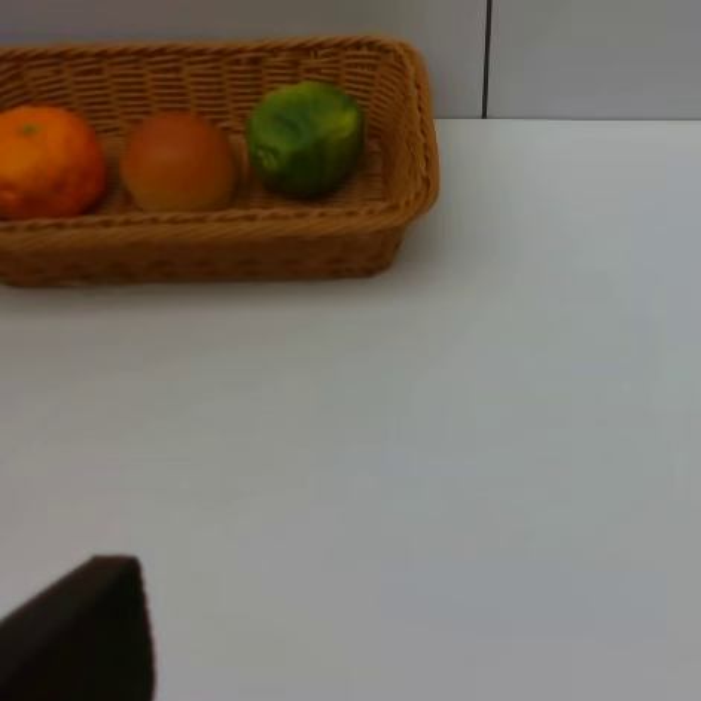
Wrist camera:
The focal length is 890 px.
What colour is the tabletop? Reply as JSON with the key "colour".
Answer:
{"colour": "white"}
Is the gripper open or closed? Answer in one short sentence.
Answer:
I can't tell, because only one dark part is visible at the bottom-left edge.
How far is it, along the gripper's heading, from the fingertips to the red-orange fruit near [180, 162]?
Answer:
Roughly 41.3cm
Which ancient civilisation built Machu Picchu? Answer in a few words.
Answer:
The Inca civilisation.
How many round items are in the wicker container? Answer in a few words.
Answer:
Three round items.
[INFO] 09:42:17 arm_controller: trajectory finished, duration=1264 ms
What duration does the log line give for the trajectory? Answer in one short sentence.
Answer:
The trajectory's duration was 1264 ms.
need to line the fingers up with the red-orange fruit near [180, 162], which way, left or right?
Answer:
Left
